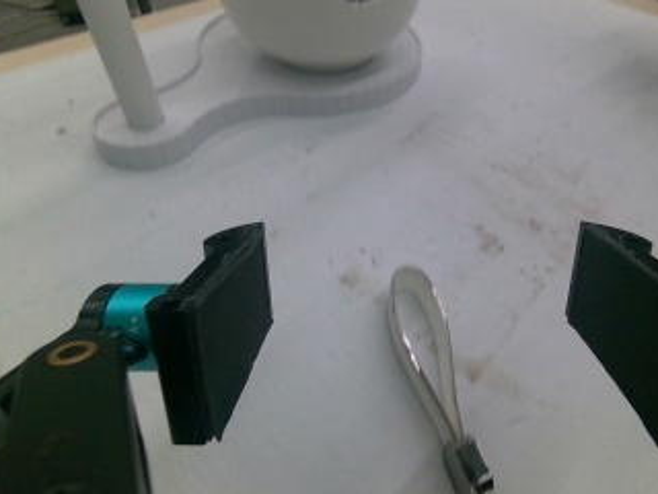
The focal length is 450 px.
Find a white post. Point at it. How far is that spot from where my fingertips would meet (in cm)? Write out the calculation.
Where the fingertips would meet: at (418, 276), depth: about 11.4 cm
White post: at (136, 77), depth: about 23.5 cm
Forward = object depth - fingertip depth = 23.5 - 11.4 = 12.1 cm
Right of the fingertips: about -13.9 cm
Down from the fingertips: about -9.7 cm
Straight-line distance = sqrt(forward^2 + right^2 + down^2) = sqrt(12.1^2 + (-13.9)^2 + (-9.7)^2) = 20.8 cm
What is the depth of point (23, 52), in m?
0.361
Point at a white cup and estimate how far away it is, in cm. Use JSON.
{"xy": [321, 36], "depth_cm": 26.6}
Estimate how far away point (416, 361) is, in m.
0.183
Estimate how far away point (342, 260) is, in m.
0.216
